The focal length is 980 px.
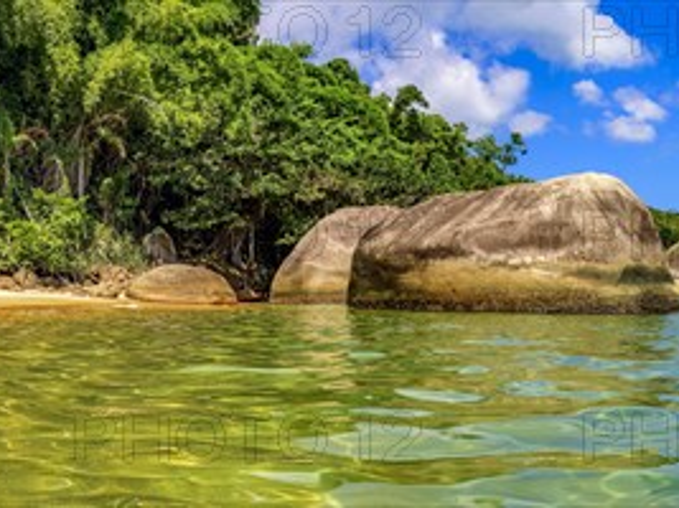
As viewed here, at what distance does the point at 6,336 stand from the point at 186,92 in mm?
17187

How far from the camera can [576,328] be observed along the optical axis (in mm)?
11353

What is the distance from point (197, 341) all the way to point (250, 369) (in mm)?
2642

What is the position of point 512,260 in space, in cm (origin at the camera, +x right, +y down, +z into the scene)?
(268, 10, 1520)

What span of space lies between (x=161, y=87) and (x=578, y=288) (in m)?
14.5

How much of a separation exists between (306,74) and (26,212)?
13.5 meters

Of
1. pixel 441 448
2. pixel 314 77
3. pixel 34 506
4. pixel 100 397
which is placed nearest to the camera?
pixel 34 506

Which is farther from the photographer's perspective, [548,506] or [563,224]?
[563,224]

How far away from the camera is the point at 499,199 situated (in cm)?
1631

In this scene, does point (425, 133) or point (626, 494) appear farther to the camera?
point (425, 133)

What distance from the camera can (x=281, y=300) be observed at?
805 inches

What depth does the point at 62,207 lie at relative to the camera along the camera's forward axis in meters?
22.8

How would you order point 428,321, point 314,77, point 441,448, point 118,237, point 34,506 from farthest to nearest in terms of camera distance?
1. point 314,77
2. point 118,237
3. point 428,321
4. point 441,448
5. point 34,506

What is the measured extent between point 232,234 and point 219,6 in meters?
6.61

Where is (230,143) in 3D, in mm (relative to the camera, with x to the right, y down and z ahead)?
(-2950, -2985, 26360)

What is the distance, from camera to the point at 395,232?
56.3ft

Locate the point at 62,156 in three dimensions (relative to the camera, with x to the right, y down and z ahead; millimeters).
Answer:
(-6906, -2440, 24277)

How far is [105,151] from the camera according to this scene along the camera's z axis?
27.6 meters

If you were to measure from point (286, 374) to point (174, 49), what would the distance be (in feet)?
69.0

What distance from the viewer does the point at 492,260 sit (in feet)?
50.2

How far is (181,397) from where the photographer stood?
17.6 ft

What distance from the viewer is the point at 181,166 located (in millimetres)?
26089

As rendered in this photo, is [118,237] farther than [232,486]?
Yes
